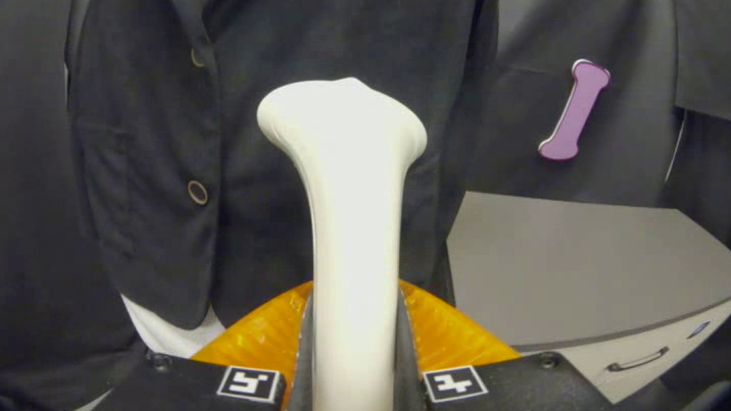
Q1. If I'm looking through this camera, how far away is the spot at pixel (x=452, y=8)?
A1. Approximately 199 mm

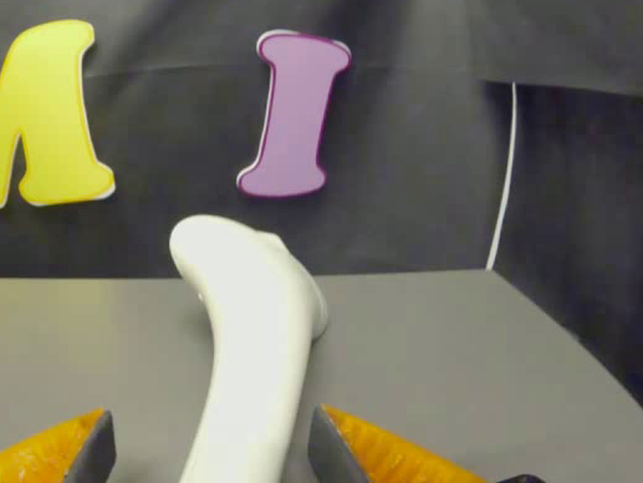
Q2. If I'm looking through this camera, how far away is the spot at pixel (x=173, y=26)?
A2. Approximately 465 mm

